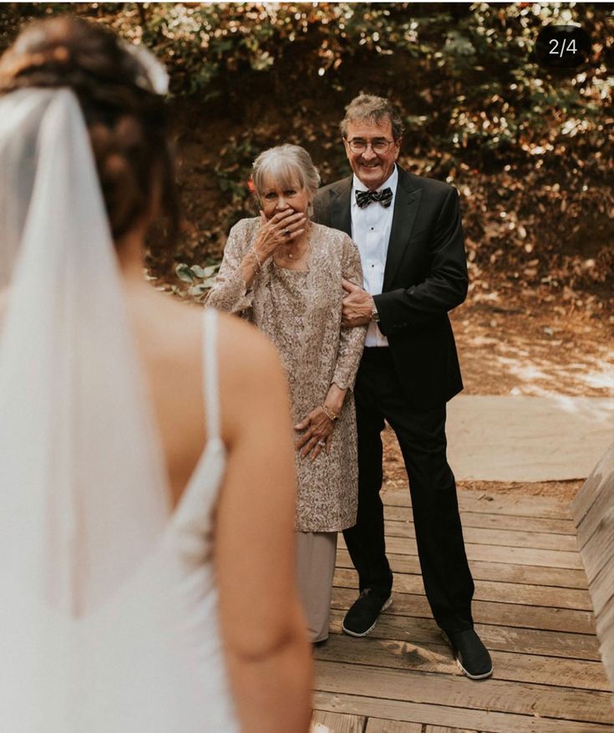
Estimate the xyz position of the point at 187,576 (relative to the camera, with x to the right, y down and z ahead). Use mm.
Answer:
(-148, 260, 1002)

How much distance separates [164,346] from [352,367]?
177 cm

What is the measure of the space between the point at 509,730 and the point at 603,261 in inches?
243

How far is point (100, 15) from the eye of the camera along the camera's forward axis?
339 inches

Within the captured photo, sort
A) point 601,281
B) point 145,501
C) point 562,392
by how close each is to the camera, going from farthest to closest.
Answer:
point 601,281
point 562,392
point 145,501

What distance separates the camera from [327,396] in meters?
2.66

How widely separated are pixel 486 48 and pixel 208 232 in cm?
333

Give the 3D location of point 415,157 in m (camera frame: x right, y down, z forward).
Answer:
(1.10, -2.12, 8.22)

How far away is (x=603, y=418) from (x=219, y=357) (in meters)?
4.82

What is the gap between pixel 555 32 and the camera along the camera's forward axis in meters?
8.08

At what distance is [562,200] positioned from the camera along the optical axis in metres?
8.05

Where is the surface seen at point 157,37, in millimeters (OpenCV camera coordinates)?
(-1531, -3370, 8289)

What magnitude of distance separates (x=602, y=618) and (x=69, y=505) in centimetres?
247

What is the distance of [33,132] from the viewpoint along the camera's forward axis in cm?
89

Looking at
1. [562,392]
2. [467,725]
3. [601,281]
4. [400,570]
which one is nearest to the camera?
[467,725]

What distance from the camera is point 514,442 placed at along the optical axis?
4863mm

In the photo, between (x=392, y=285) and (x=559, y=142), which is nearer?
(x=392, y=285)

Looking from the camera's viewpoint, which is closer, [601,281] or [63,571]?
[63,571]

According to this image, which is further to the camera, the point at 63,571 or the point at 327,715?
the point at 327,715

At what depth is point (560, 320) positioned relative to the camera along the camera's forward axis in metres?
7.27

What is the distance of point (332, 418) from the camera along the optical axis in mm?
2648

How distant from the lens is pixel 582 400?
5609mm

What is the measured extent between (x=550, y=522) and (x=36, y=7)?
297 inches
